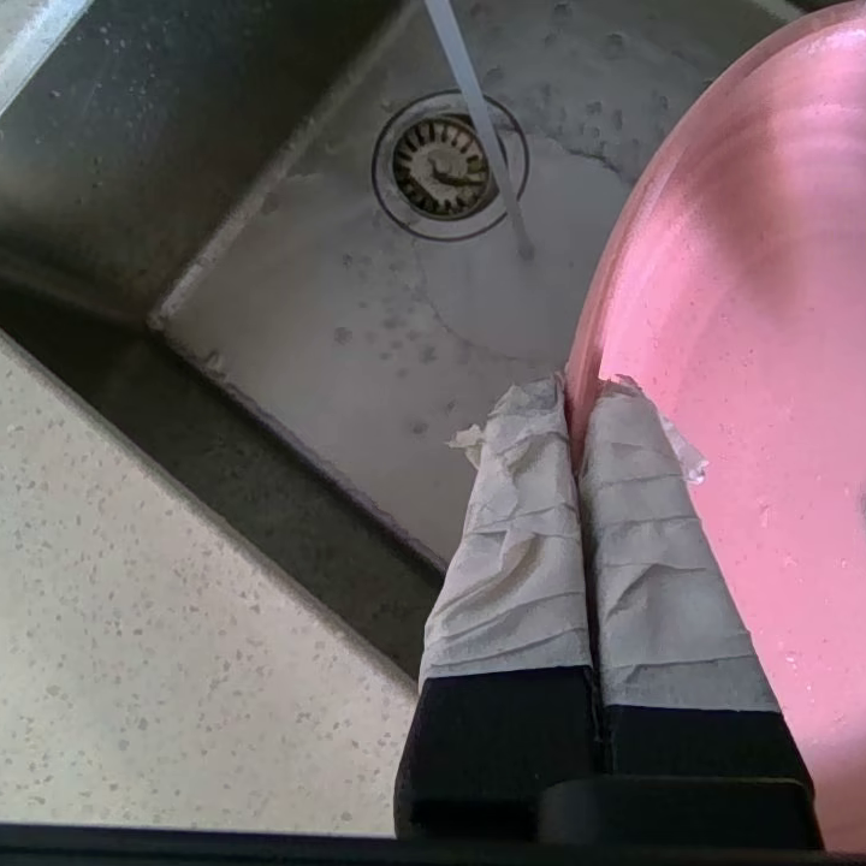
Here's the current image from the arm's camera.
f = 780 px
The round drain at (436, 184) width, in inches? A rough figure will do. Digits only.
5
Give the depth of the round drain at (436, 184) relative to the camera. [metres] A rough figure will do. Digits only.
0.63
